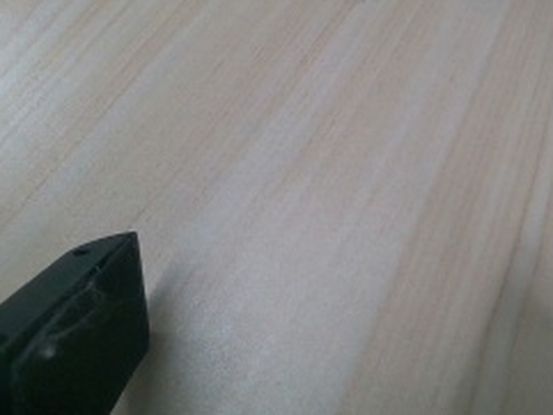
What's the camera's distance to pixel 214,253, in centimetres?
Its depth is about 11.0 cm.
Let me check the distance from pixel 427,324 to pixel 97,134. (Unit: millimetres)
Just about 91 mm.
